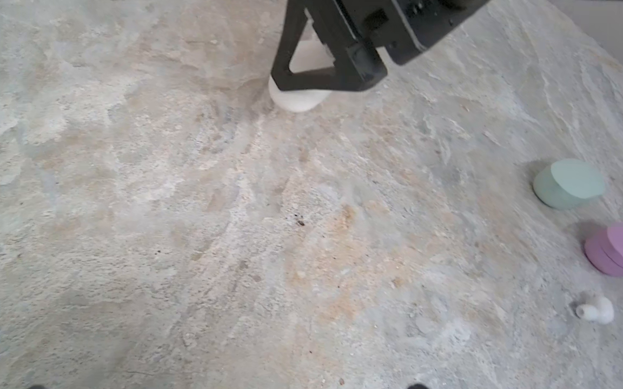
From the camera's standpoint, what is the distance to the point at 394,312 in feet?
0.905

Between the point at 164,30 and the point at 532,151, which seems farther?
the point at 532,151

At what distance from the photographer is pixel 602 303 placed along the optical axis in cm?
34.6

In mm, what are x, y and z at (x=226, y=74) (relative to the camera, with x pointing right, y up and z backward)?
(-82, 105, -329)

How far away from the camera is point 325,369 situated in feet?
0.776

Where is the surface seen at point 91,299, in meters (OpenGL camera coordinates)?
(-0.134, -0.060, -0.198)

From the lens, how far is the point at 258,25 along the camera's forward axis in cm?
38.1

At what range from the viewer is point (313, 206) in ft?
0.965

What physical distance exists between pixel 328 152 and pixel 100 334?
8.69 inches

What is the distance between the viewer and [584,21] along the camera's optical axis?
73.4 cm

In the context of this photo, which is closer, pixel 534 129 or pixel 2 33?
pixel 2 33

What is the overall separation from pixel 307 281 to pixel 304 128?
0.133 metres

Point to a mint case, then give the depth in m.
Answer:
(568, 183), 0.393 m

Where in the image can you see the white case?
[295, 101]

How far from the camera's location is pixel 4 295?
0.178m

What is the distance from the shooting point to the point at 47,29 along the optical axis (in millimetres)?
277

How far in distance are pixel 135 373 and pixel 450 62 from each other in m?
0.445

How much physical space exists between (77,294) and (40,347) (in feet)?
0.105

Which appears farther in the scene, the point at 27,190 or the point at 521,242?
the point at 521,242
